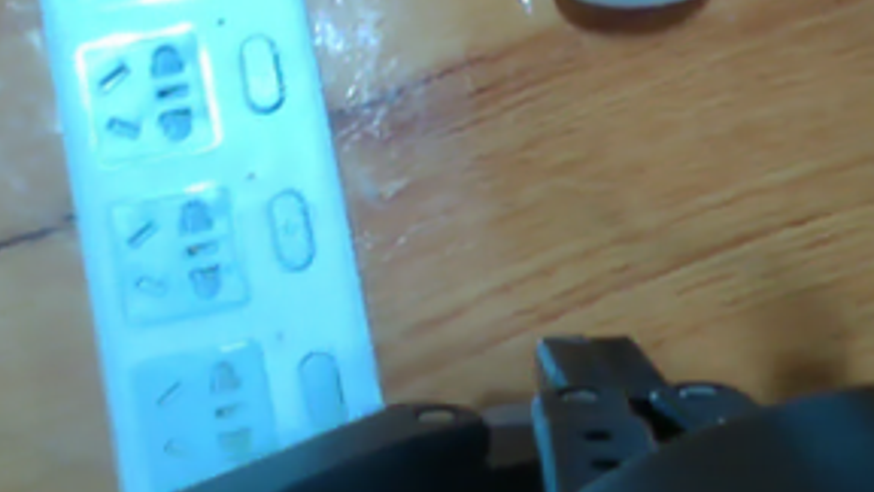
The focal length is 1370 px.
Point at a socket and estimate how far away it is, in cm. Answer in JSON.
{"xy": [186, 280], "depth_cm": 35.9}
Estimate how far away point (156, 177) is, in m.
0.362
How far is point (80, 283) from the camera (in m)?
0.387
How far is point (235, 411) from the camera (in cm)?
35.6
